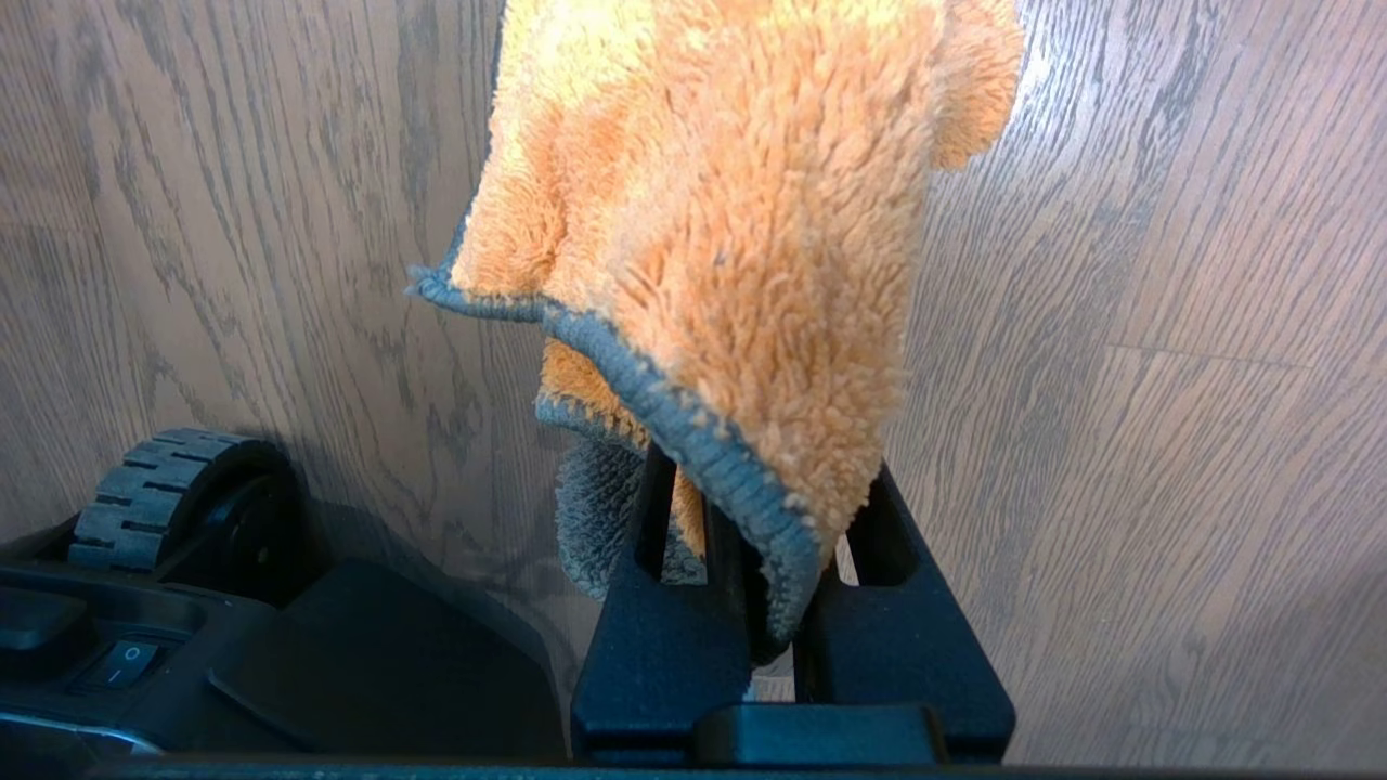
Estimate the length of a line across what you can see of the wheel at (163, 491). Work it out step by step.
True size ≈ 6.1 cm
Edges: (133, 448), (191, 530)
Size in pixels = √((191 − 133)² + (530 − 448)²) = 100 px
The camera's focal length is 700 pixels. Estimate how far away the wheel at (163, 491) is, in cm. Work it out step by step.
Depth = focal length × true size / size in pixels = 700 × 6.1 / 100 = 42.7 cm
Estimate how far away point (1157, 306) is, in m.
0.42
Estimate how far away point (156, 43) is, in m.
0.39
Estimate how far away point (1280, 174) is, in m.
0.38
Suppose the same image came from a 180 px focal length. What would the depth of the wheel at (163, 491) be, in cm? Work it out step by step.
Depth = focal length × true size / size in pixels = 180 × 6.1 / 100 = 11.0 cm
